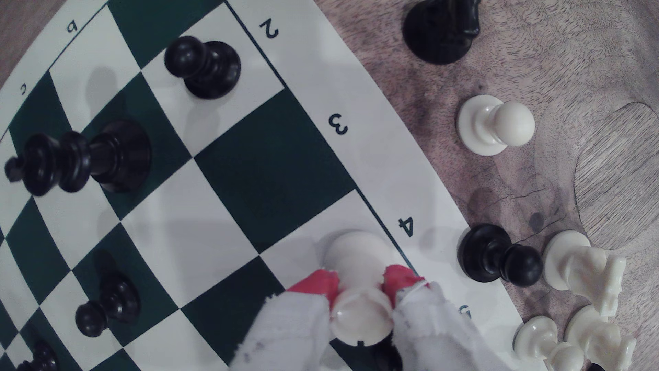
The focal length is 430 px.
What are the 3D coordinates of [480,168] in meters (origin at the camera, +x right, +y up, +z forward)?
(0.042, 0.008, 0.128)

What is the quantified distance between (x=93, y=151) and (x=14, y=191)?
79 millimetres

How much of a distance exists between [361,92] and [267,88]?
2.8 cm

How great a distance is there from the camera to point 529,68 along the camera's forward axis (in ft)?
0.404

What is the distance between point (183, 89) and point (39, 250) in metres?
0.097

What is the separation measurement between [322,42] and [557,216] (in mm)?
97

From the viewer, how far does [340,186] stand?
12.7 cm

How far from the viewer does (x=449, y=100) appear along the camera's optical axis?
125 millimetres

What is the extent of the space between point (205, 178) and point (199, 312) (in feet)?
0.152

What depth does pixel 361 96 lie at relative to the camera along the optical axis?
0.407 ft

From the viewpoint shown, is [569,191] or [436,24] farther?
[569,191]

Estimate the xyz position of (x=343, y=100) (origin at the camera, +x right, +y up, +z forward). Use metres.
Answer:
(-0.001, 0.028, 0.124)

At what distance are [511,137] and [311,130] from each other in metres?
0.058

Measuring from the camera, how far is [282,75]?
0.404 ft

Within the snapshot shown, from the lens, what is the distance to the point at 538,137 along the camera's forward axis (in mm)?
126

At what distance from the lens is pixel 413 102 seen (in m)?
0.125

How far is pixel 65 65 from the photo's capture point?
0.121 meters

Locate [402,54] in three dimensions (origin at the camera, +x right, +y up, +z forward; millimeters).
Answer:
(17, 43, 123)

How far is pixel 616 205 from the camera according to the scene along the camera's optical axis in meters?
0.129
